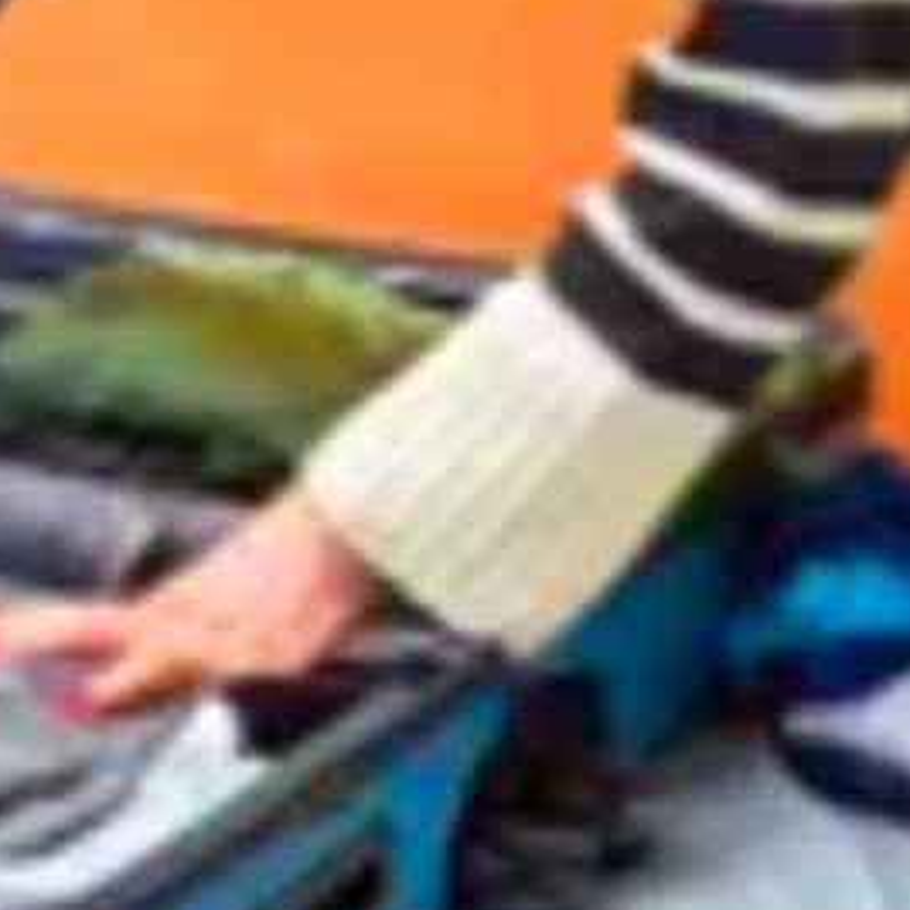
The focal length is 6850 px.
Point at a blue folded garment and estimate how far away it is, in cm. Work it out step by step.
Location: (884, 632)
Edges: (863, 809), (898, 461)
Size in the image = √((898 - 863)² + (809 - 461)²) = 350 px
Physical size ≈ 16.2 cm
Distance = focal length · physical size / size in the image = 6850 · 16.2 / 350 = 317.1 cm
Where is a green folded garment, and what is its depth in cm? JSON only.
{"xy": [206, 356], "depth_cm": 320.5}
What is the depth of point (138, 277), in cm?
329.4
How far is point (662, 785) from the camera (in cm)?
314.1
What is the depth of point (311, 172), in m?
3.789
